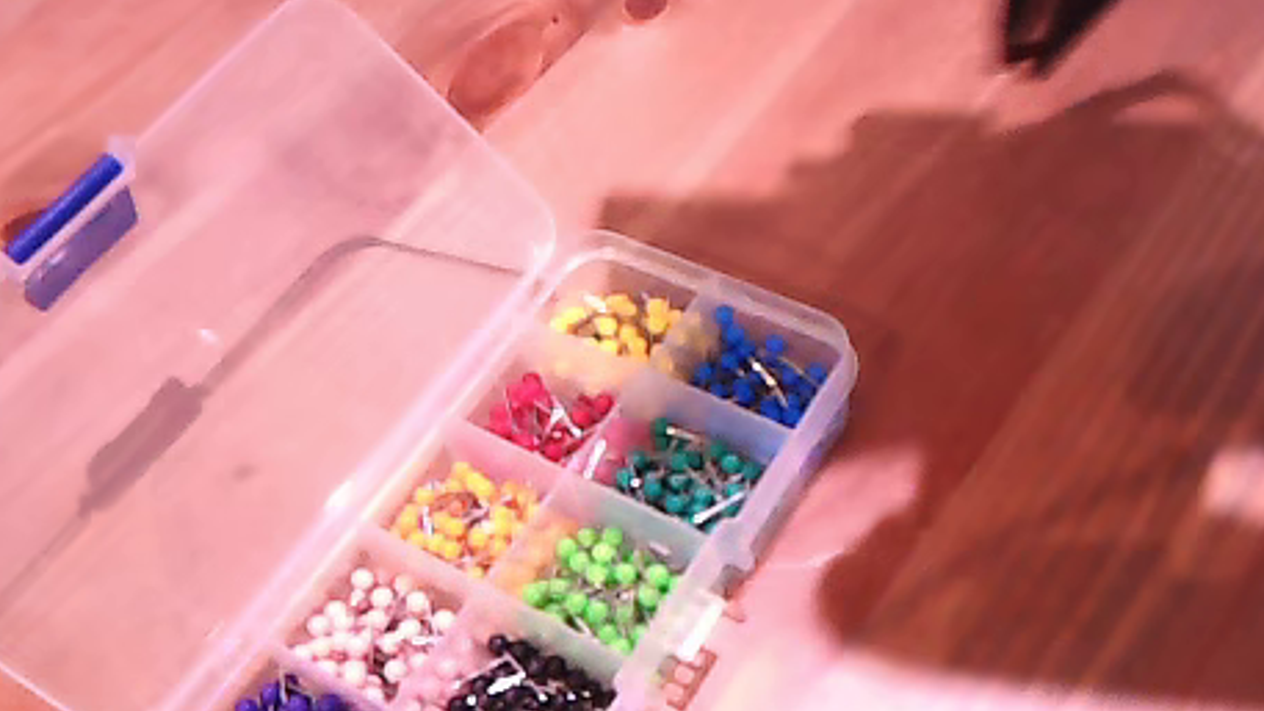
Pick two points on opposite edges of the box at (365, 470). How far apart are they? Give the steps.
Actual size ~ 12.5 cm
Opposite edges: (11, 243), (665, 663)
Size in pixels = sqrt((665 - 11)**2 + (663 - 243)**2) = 777 px
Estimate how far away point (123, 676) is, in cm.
22.5
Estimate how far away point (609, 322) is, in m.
0.243
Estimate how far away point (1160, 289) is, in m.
0.244
